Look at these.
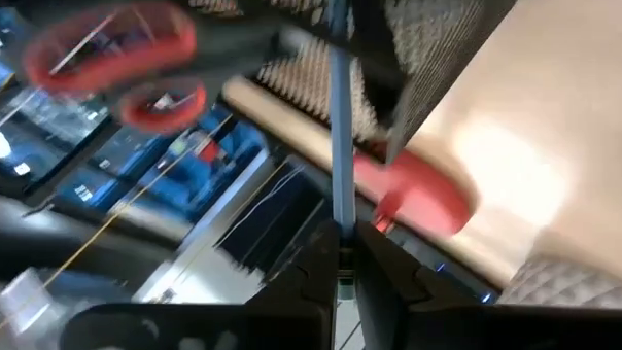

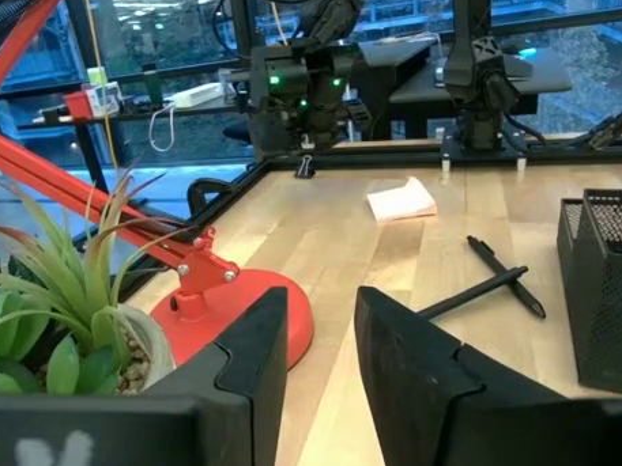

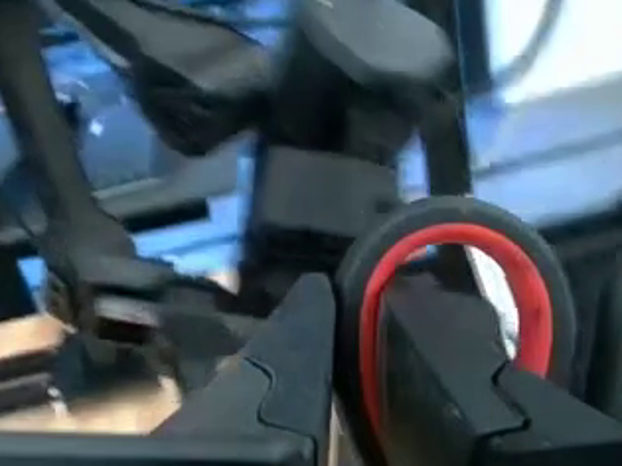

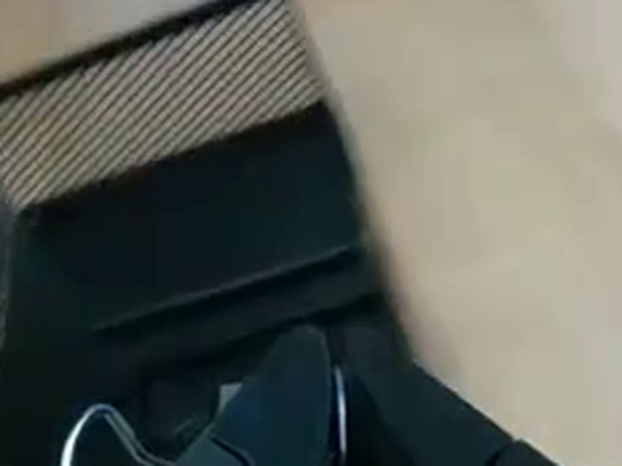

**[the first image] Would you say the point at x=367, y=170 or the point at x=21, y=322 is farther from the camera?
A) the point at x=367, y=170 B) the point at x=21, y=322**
B

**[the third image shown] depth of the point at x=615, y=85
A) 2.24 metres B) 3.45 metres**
B

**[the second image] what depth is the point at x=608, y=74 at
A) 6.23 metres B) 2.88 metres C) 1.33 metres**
B

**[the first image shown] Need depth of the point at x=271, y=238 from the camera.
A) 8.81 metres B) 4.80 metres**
B

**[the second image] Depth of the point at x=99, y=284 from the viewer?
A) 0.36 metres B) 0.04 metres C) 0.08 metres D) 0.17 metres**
D

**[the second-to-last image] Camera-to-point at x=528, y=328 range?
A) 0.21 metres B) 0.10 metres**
B

